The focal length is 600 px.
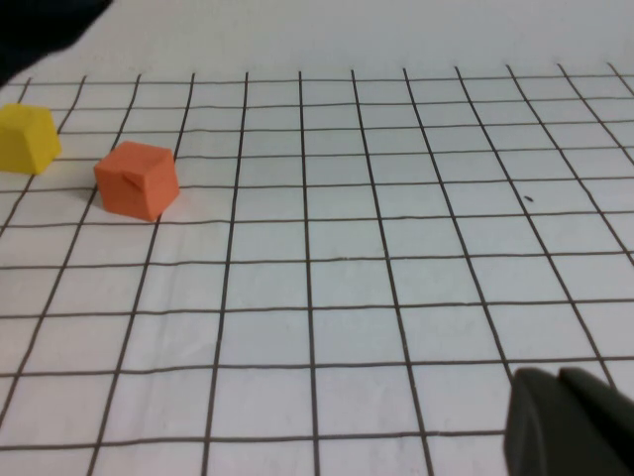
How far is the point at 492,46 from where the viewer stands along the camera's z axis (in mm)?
459

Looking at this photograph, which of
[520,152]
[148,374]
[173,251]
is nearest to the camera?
[148,374]

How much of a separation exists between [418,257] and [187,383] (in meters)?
0.13

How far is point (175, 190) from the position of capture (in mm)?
344

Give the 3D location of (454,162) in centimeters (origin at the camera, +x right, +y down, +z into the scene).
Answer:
(9.1, -5.2, 37.6)

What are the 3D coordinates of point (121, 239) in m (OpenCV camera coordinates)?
(-0.100, -0.003, 0.320)

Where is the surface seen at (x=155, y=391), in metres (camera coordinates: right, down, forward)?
(-0.065, 0.062, 0.253)

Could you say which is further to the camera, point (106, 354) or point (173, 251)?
point (173, 251)

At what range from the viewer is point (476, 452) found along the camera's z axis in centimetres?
23.6

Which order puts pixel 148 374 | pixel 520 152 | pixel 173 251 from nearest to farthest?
pixel 148 374
pixel 173 251
pixel 520 152

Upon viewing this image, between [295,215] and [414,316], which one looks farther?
[295,215]

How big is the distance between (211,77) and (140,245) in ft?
0.59

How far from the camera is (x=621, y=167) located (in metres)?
0.38

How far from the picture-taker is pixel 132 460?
0.757ft

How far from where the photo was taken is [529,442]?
0.10 metres

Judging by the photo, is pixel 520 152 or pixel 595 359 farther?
pixel 520 152

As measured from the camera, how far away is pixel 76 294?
0.958 feet

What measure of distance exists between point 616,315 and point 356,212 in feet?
0.46

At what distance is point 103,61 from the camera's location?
449mm

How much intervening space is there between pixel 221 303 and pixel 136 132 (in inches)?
6.50

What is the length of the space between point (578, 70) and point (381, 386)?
13.10 inches

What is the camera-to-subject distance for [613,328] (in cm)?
28.2

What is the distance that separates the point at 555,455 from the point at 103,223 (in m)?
0.29
